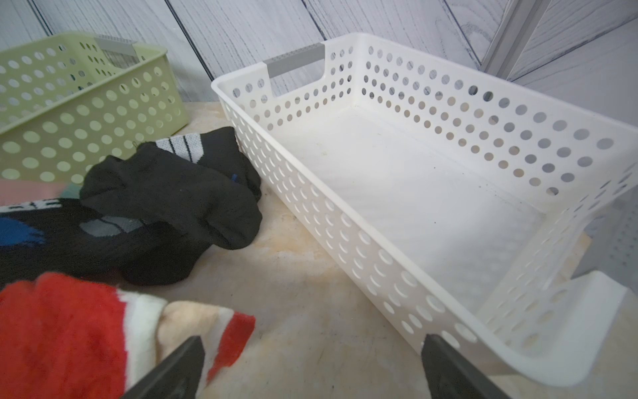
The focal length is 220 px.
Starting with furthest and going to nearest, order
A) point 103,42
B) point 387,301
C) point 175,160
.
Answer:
1. point 103,42
2. point 175,160
3. point 387,301

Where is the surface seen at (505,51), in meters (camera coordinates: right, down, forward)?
(0.277, -0.217, 0.324)

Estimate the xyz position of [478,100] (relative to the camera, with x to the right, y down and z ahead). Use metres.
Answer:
(0.168, -0.107, 0.228)

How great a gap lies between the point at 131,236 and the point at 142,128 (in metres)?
0.146

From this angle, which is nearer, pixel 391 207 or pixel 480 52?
pixel 391 207

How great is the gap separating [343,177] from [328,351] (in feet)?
0.514

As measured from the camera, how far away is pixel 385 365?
0.481ft

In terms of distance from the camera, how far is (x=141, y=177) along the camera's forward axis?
17.3cm

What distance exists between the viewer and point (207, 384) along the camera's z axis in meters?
0.142

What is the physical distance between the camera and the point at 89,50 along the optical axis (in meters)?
0.319

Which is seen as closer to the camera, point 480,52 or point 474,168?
point 474,168

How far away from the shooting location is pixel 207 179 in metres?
0.181

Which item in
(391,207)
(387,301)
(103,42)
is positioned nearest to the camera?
(387,301)

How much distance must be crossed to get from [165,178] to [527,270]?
27.8cm

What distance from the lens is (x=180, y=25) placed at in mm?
324

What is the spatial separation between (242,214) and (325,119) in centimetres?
19.4

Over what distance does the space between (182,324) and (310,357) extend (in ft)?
0.285

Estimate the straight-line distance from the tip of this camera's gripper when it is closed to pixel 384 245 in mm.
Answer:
49

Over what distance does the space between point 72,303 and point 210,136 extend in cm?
16.4

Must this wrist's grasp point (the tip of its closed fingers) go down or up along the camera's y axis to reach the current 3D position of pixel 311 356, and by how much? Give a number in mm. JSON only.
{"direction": "down", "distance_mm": 40}

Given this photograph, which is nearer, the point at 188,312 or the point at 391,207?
the point at 188,312

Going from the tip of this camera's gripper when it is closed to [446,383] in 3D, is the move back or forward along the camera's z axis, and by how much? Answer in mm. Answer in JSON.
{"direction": "back", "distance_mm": 19}

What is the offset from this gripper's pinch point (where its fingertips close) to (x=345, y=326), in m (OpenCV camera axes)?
(0.022, 0.026, 0.065)

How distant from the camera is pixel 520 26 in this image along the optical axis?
0.994ft

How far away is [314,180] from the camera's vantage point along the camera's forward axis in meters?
0.132

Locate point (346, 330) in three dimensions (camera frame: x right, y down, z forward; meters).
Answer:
(0.023, 0.078, 0.159)

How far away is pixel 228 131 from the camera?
0.746ft
